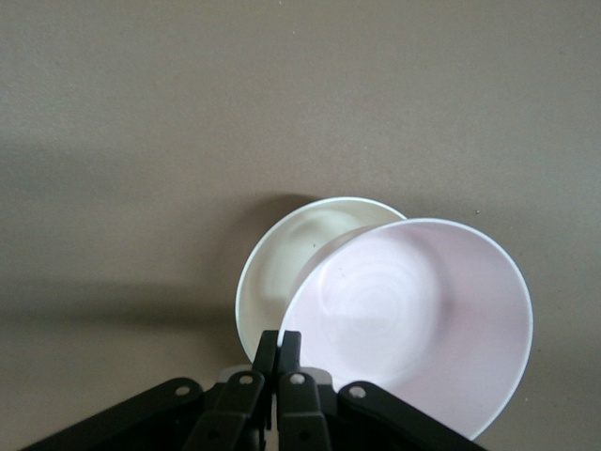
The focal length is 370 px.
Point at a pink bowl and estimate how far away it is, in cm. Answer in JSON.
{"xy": [418, 319], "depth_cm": 20.1}
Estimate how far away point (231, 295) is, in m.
0.228
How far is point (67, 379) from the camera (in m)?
0.213
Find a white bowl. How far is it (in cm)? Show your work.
Location: (286, 272)
Endpoints: (236, 317), (365, 198)
Size in pixels = √((365 - 236)² + (317 - 198)²) = 176 px
Actual size ≈ 10.5 cm
Distance from the camera = focal length × actual size / size in pixels = 370 × 10.5 / 176 = 22.1 cm
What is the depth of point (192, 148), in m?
0.208
